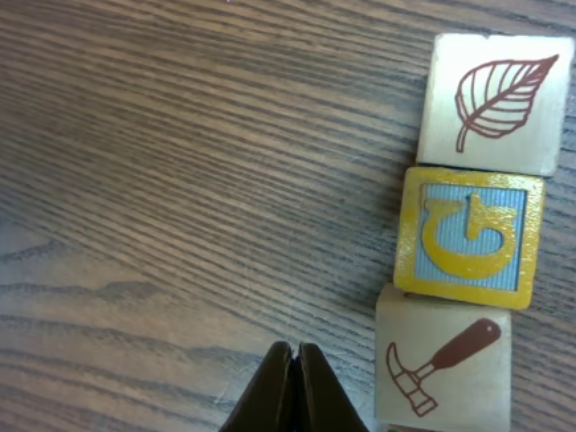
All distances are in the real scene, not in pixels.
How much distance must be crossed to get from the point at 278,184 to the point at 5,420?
0.156 m

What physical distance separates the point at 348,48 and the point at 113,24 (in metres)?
0.091

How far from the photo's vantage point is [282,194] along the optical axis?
0.465 feet

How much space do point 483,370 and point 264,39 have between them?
117mm

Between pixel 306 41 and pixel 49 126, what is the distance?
10.8 centimetres

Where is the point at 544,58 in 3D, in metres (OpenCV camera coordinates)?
(0.055, -0.034, 0.091)

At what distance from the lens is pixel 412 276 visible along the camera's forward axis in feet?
0.329

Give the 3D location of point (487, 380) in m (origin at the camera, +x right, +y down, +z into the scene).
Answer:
(0.045, 0.037, 0.096)

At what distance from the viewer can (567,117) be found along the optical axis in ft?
0.380

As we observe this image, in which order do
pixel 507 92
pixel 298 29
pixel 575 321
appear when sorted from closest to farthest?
pixel 507 92, pixel 575 321, pixel 298 29

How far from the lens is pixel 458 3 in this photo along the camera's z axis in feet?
0.406

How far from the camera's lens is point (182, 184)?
0.153m

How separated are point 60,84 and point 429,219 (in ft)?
0.495

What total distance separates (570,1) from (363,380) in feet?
0.409

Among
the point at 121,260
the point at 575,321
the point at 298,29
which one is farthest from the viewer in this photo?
the point at 121,260

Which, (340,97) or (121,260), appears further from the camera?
(121,260)

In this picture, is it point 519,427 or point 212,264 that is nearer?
point 519,427

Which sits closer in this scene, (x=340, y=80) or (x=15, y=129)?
(x=340, y=80)

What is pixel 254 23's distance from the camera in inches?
5.64

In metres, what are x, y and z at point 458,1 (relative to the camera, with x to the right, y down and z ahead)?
(0.050, -0.063, 0.124)

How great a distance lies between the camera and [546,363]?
0.119 meters

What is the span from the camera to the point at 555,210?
0.385 feet

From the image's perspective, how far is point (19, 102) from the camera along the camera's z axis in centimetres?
17.6
